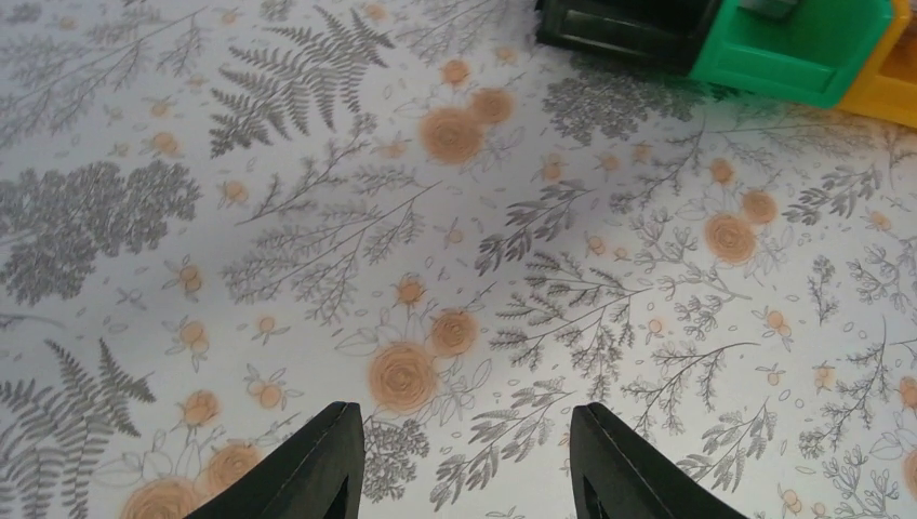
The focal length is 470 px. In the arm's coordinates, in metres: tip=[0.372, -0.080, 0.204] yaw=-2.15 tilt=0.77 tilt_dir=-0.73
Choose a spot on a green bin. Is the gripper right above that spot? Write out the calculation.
Green bin: pixel (766, 54)
Where the gripper would land: (424, 420)
Gap right in the picture: about 0.247 m
Gap up in the picture: about 0.253 m
Picture right, in the arm's axes = (cos(yaw), sin(yaw)) = (cos(-2.15), sin(-2.15)) = (-0.547, -0.837)
Picture up, in the arm's axes = (-sin(yaw), cos(yaw)) = (0.837, -0.547)
Move = gap right * picture right + gap up * picture up = 0.247 * (-0.547, -0.837) + 0.253 * (0.837, -0.547) = (0.077, -0.345) m
New position = tip + move = (0.372, -0.080) + (0.077, -0.345) = (0.449, -0.425) m
Length of the move = sqrt(0.077^2 + (-0.345)^2) = 0.353 m
Lined up (within 0.02 m)? 0.353 >= 0.02, so no
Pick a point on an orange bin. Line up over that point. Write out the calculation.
Orange bin: pixel (880, 97)
Where the gripper would land: (424, 420)
Gap right in the picture: about 0.348 m
Gap up in the picture: about 0.232 m
Picture right, in the arm's axes = (cos(yaw), sin(yaw)) = (cos(-2.15), sin(-2.15)) = (-0.547, -0.837)
Picture up, in the arm's axes = (-sin(yaw), cos(yaw)) = (0.837, -0.547)
Move = gap right * picture right + gap up * picture up = 0.348 * (-0.547, -0.837) + 0.232 * (0.837, -0.547) = (0.004, -0.418) m
New position = tip + move = (0.372, -0.080) + (0.004, -0.418) = (0.376, -0.498) m
Length of the move = sqrt(0.004^2 + (-0.418)^2) = 0.418 m
Lined up to begin with (within 0.02 m)? 0.418 >= 0.02, so no
